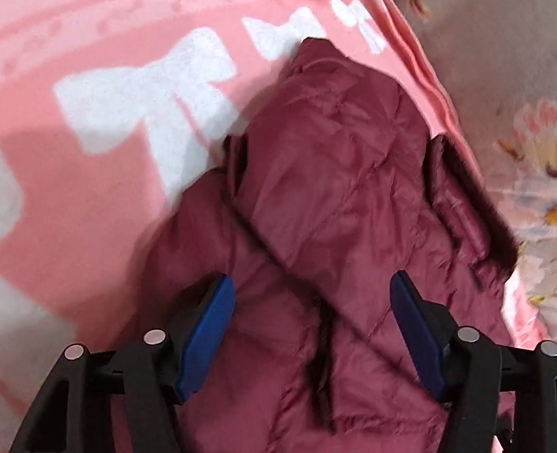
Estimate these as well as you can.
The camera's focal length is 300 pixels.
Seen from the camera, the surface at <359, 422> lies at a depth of 13.9 cm.
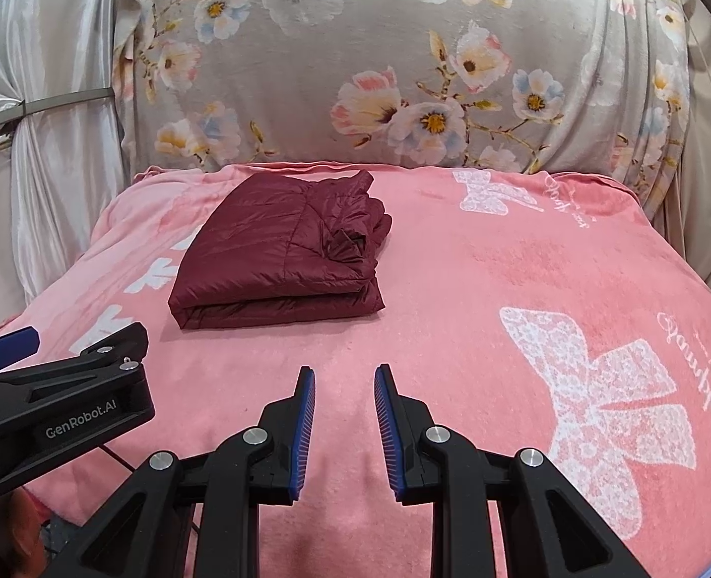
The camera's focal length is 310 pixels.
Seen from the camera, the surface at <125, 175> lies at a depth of 71.8 cm.
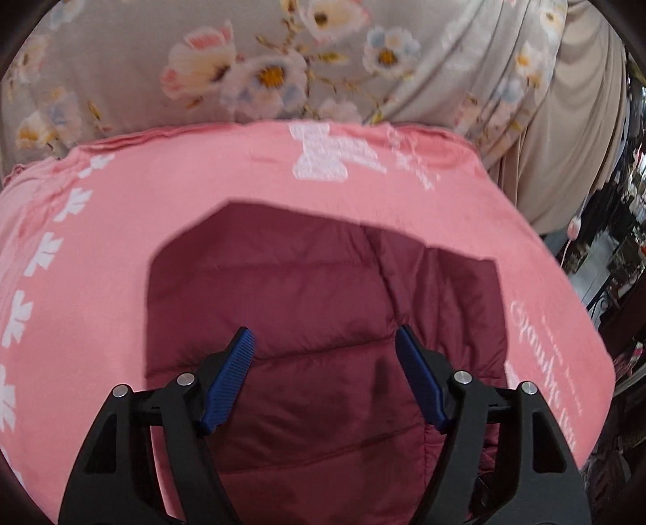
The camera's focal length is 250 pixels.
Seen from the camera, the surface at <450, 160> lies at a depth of 61.6 cm.
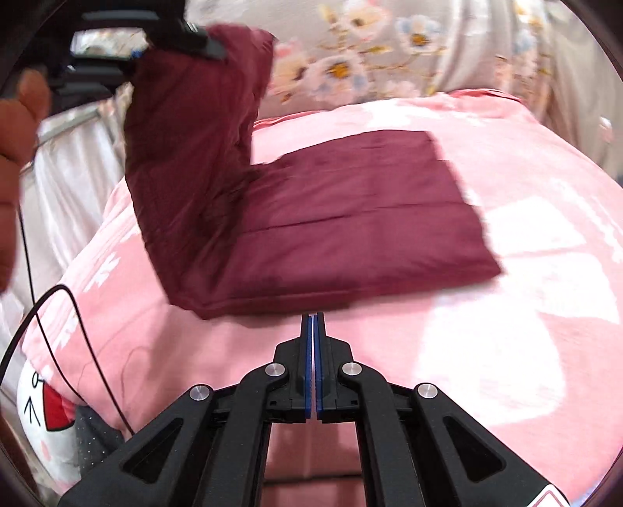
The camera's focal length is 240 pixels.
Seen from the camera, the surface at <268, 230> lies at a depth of 20.0 cm.
